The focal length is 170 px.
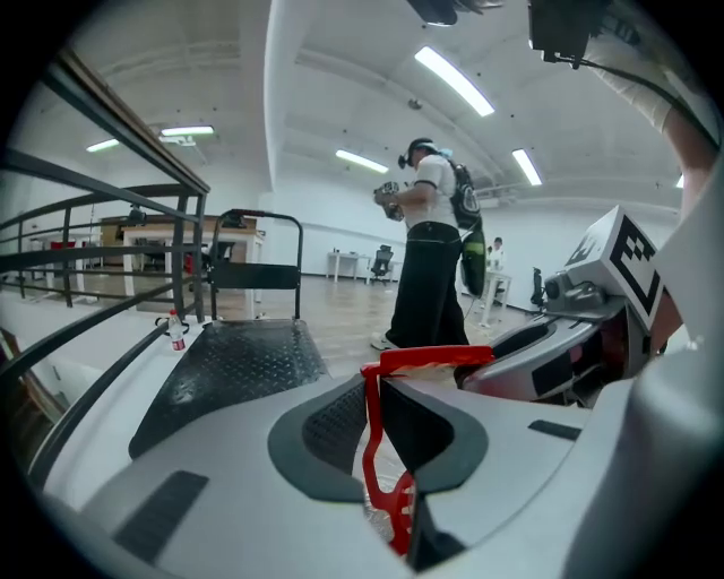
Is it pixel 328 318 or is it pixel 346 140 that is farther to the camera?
pixel 346 140

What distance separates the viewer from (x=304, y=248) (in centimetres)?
454.5

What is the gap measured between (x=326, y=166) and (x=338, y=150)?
4.595 feet

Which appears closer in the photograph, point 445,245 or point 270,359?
point 270,359

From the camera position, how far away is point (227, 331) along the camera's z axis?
73.6 cm

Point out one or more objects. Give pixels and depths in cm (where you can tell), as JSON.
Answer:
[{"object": "red strap", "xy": [372, 442]}, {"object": "cart deck", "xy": [232, 363], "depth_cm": 52.2}, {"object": "small bottle", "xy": [174, 331]}]

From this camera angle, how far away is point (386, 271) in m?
4.83

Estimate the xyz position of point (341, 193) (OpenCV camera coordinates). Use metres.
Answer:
(-0.827, -2.777, 4.549)

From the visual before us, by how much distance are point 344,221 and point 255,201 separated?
249.8cm

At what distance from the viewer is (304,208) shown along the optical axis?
4.23 meters

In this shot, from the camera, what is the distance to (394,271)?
238.26 inches

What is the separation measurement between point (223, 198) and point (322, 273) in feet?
11.10

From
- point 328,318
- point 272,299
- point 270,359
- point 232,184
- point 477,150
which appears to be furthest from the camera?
point 232,184

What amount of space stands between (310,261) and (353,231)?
1576 mm

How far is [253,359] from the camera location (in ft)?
1.92

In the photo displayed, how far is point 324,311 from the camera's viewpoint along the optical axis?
1.90 m

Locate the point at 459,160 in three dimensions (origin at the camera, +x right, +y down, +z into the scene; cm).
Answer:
(219.7, -317.4, 331.2)

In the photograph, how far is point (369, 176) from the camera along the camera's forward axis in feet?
15.58
